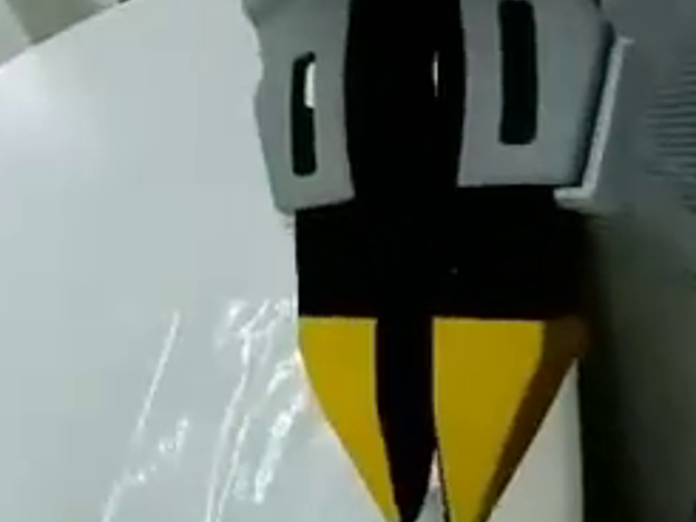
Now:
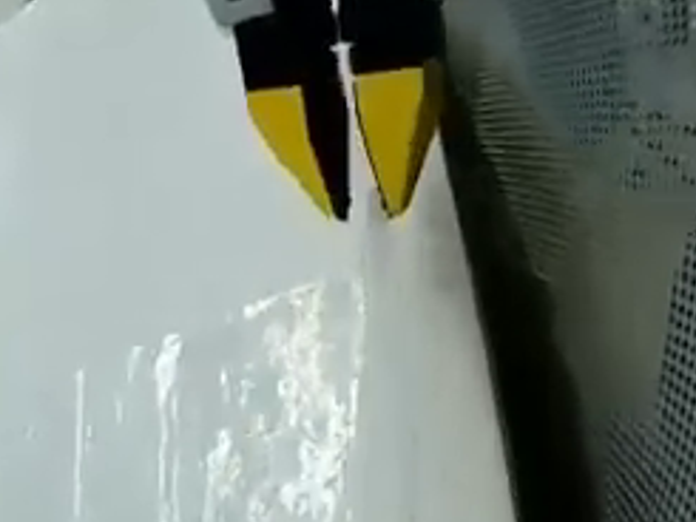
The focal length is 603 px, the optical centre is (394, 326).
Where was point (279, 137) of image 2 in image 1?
moved
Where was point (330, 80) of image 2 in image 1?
moved
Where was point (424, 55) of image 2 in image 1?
moved
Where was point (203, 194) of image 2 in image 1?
hidden
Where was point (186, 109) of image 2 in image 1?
hidden
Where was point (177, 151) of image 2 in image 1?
hidden
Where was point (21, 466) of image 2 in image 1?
[68, 459]
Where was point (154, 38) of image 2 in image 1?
hidden
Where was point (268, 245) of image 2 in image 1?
hidden
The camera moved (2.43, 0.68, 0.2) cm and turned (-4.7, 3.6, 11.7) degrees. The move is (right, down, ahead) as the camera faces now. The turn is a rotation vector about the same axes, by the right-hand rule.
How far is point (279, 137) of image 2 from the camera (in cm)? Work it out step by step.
Match in image 1: it moved, so can't triangulate
Depth ≈ 17.2 cm
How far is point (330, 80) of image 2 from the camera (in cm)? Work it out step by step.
Match in image 1: it moved, so can't triangulate
Depth ≈ 17.1 cm
